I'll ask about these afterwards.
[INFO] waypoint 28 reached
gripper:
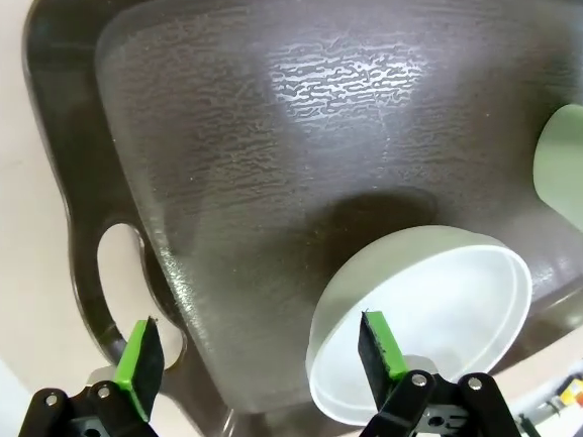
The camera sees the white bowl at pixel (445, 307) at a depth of 18 cm.
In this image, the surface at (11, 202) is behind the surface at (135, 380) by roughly 4 cm.
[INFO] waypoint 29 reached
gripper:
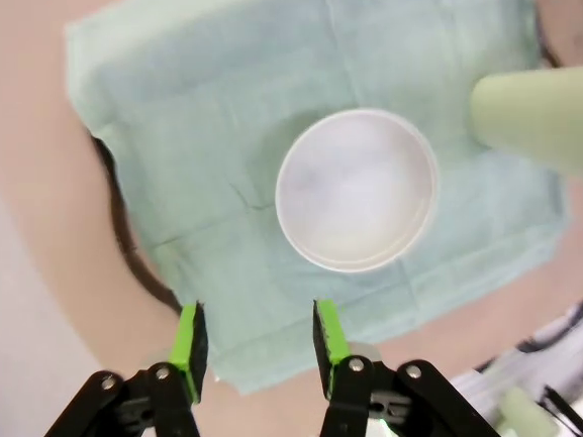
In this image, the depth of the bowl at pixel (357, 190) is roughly 30 cm.
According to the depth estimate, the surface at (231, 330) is 31 cm from the camera.
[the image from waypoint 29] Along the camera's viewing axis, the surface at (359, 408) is 9 cm out.
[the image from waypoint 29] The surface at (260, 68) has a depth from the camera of 25 cm.
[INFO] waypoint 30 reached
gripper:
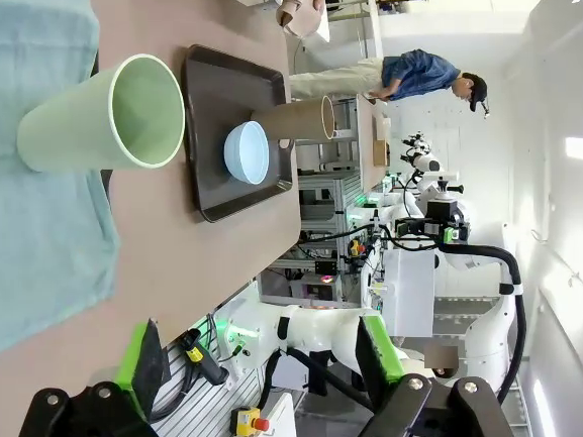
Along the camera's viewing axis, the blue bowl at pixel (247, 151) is 63 cm out.
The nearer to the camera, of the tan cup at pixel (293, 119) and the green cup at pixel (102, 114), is the green cup.
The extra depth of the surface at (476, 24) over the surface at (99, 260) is 285 cm.
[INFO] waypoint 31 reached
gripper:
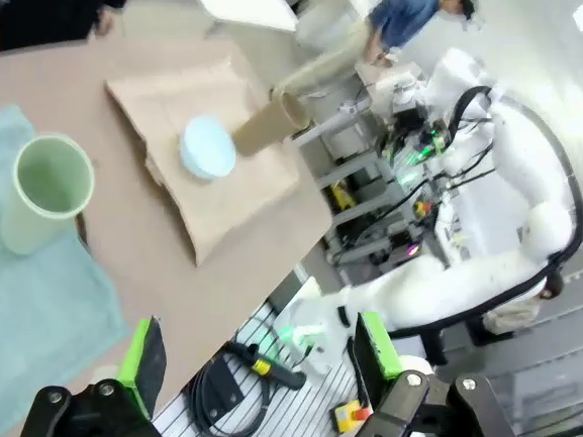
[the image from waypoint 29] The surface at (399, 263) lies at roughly 32 cm from the camera.
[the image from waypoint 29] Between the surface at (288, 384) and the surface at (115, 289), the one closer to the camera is the surface at (115, 289).
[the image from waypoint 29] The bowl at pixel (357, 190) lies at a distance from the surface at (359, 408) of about 22 cm.
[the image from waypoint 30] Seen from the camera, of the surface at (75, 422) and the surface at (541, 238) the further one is the surface at (541, 238).
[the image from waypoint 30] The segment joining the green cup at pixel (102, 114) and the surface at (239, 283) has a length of 53 cm.
